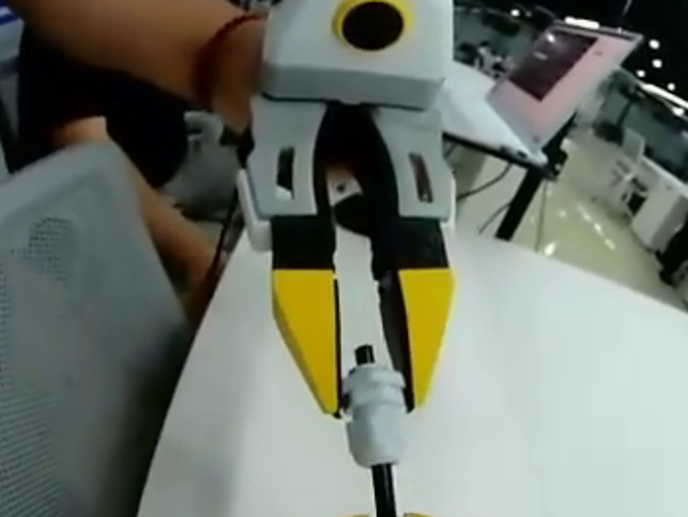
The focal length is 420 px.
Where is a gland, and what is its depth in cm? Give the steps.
Location: (373, 405)
Opposite edges: (374, 364), (374, 466)
Size in the image = 466 - 364 = 102 px
Physical size ~ 3.3 cm
Depth = focal length * physical size / size in the image = 420 * 3.3 / 102 = 13.6 cm
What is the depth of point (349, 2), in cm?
11.9
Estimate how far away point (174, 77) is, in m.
0.219
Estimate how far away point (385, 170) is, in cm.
16.2
